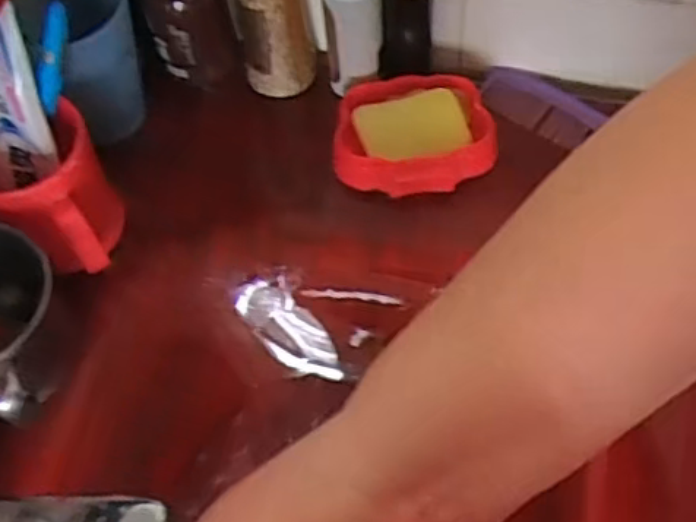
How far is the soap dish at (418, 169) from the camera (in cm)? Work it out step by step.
Edge pixels: (333, 136), (498, 136)
Real size ≈ 12.4 cm
Size in the image = 498 - 333 = 165 px
Focal length ≈ 840 px
Depth = focal length · real size / size in the image = 840 · 12.4 / 165 = 63.1 cm
